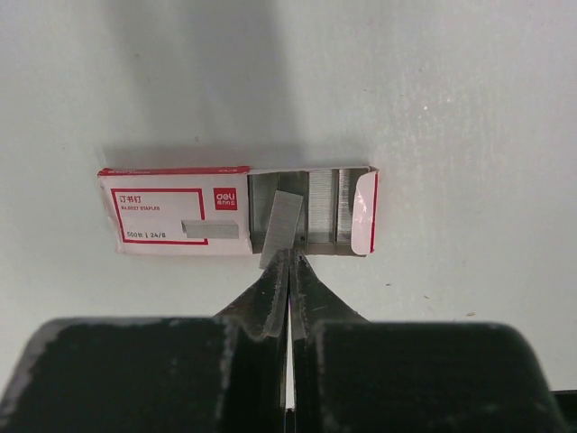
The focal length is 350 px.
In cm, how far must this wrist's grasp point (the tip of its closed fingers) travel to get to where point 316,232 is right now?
1.9

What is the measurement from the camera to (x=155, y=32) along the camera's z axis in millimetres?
140

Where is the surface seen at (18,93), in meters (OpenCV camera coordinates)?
(-0.122, -0.056, 0.155)

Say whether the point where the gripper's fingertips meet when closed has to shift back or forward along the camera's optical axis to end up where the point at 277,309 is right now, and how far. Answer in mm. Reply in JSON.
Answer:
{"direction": "back", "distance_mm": 64}

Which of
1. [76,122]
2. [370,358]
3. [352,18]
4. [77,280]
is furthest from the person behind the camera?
[77,280]

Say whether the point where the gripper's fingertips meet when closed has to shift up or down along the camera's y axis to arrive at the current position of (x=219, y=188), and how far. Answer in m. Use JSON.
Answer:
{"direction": "up", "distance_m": 0.030}

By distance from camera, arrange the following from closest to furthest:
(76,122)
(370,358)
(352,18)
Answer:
(370,358) → (352,18) → (76,122)

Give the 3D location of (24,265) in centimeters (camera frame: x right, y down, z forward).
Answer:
(-14.5, 2.5, 18.8)

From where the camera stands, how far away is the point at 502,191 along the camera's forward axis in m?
0.147

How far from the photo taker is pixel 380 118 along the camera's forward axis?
5.61 inches

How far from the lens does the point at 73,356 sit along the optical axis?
0.032m

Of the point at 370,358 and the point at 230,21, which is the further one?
the point at 230,21

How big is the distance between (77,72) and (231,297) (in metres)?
0.124

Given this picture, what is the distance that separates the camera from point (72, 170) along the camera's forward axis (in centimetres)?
16.5

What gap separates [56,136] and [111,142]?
2.7 centimetres

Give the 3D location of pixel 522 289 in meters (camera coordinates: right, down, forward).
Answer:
(0.107, 0.033, 0.162)

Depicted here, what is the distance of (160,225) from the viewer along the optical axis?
0.160 m

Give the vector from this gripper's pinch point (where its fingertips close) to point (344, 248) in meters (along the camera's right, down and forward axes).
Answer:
(0.025, -0.003, 0.012)

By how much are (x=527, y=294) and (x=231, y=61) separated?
0.168 meters

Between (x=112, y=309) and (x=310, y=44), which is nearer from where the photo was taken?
(x=310, y=44)

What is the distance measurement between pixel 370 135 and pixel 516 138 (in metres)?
0.058

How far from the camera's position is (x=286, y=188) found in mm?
156

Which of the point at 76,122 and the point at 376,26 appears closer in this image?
the point at 376,26

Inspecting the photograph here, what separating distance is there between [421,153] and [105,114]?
0.452 ft

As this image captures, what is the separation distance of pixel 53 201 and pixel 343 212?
0.464 ft

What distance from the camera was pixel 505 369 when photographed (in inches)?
1.23

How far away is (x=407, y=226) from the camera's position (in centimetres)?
15.8
